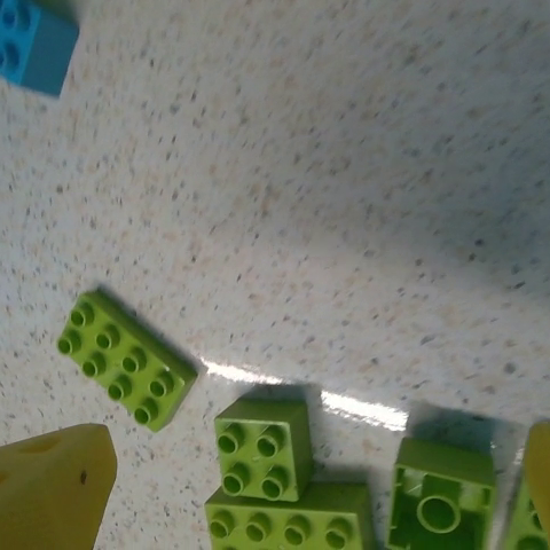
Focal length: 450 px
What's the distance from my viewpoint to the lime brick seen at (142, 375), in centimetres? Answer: The lime brick seen at (142, 375) lies at roughly 19.2 cm from the camera.
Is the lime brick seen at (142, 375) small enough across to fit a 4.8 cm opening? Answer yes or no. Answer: yes
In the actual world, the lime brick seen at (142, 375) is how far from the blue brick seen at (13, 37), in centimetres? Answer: The distance of the lime brick seen at (142, 375) from the blue brick seen at (13, 37) is about 14.6 cm.
